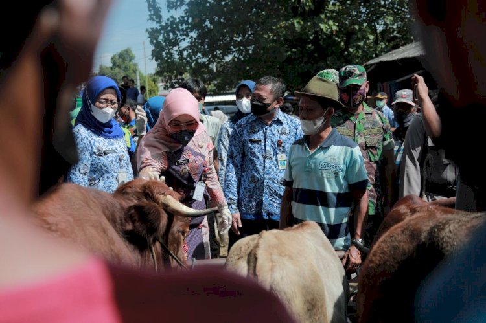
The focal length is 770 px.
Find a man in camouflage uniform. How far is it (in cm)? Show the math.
Pixel: (368, 141)
Endpoints: (350, 65), (370, 242)
Span in the image = √((370 - 350)² + (242 - 65)²) = 178 px
Real span ≈ 114.3 cm
Distance from the camera = focal length × real span / span in the image = 770 × 114.3 / 178 = 494.4 cm
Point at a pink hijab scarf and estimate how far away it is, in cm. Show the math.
Pixel: (161, 127)
Endpoints: (138, 166), (191, 94)
Span in the image = √((191 - 138)² + (166 - 94)²) = 89 px
Real span ≈ 53.2 cm
Distance from the camera = focal length × real span / span in the image = 770 × 53.2 / 89 = 460.3 cm
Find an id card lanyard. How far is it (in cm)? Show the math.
Pixel: (201, 186)
Endpoints: (196, 200), (206, 167)
Span in the image = √((206 - 196)² + (200 - 167)²) = 34 px
Real span ≈ 20.8 cm
Distance from the camera = focal length × real span / span in the image = 770 × 20.8 / 34 = 471.1 cm
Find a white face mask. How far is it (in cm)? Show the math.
Pixel: (313, 125)
Endpoints: (302, 131), (328, 108)
Span in the image = √((328 - 302)² + (131 - 108)²) = 35 px
Real span ≈ 19.3 cm
Distance from the camera = focal length × real span / span in the image = 770 × 19.3 / 35 = 424.6 cm
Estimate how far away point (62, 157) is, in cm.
216.7
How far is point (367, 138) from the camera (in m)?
4.859
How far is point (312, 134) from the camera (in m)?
4.262
